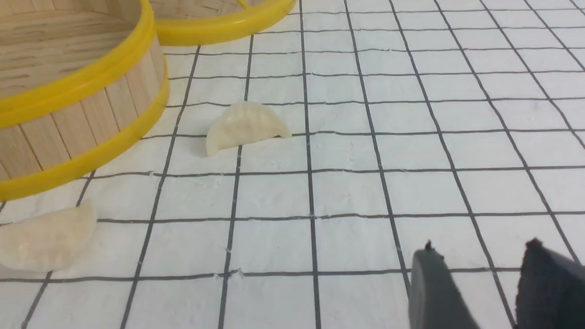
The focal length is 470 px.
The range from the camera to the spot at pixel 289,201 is 29.0 cm.
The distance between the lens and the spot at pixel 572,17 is 45.7 cm.
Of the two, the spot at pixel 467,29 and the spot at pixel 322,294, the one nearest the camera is the spot at pixel 322,294.
